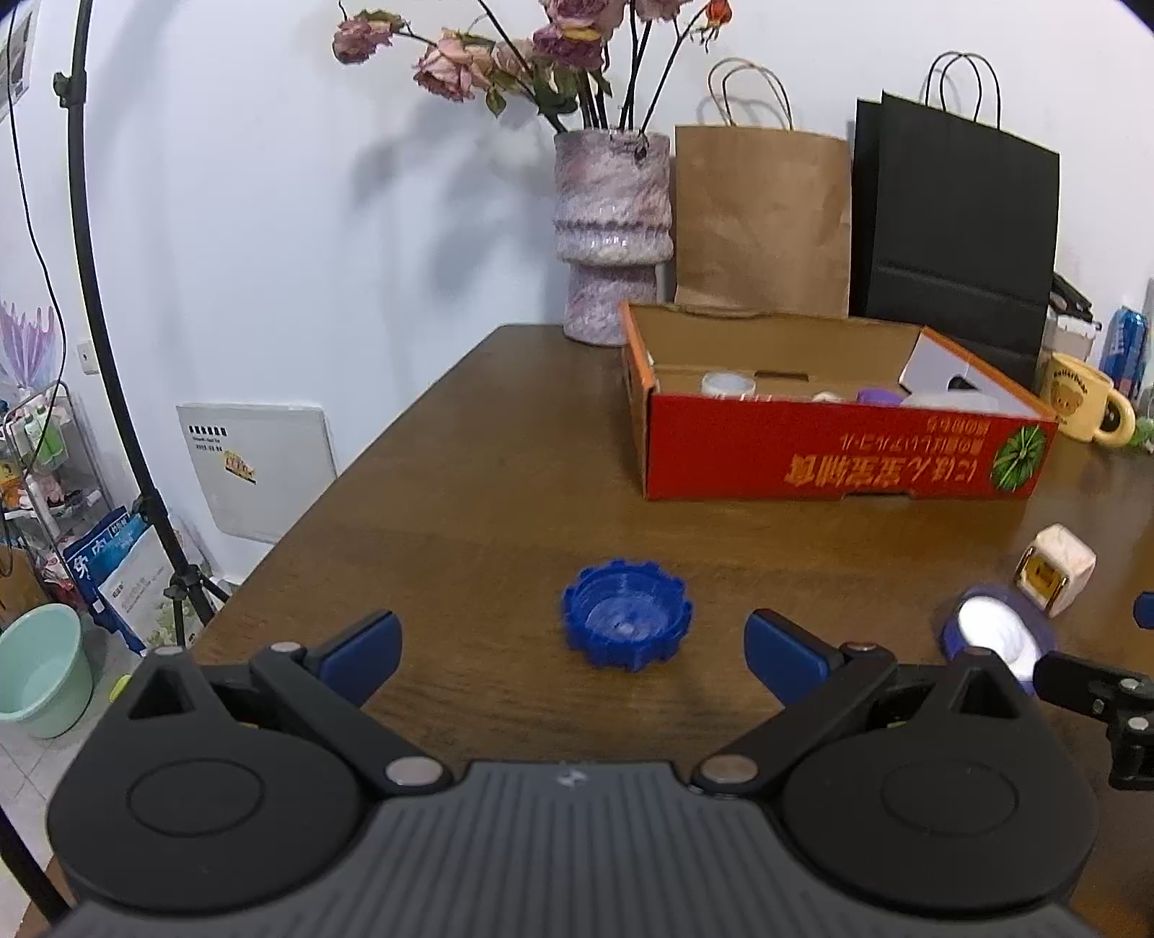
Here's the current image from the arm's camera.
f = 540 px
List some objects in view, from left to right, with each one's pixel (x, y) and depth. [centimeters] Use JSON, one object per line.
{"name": "pink dried flower", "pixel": [451, 69], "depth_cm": 36.0}
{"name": "pink dried flower", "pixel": [505, 59], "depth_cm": 47.2}
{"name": "pink dried flower", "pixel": [550, 41], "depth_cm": 34.9}
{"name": "pink marbled vase", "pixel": [613, 219], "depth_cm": 49.5}
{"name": "blue plastic gear", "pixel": [619, 612], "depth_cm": 22.7}
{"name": "red cardboard box", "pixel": [690, 445], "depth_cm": 29.9}
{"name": "brown paper bag", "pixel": [763, 215], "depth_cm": 51.7}
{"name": "black paper bag", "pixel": [955, 217], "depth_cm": 42.1}
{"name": "blue and white tape roll", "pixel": [998, 618], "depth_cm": 19.3}

